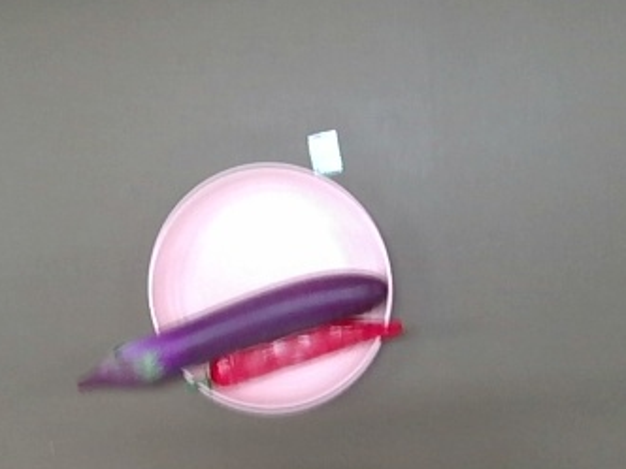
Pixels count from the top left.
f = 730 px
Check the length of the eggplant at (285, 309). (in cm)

roughly 25.3 centimeters

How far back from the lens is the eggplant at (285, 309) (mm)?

roughly 566 millimeters

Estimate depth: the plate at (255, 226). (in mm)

roughly 607 millimeters

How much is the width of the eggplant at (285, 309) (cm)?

roughly 3.7 centimeters

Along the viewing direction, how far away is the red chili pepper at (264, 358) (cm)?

roughly 58.9 centimeters

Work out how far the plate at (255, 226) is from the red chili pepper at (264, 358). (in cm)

roughly 10.9 centimeters

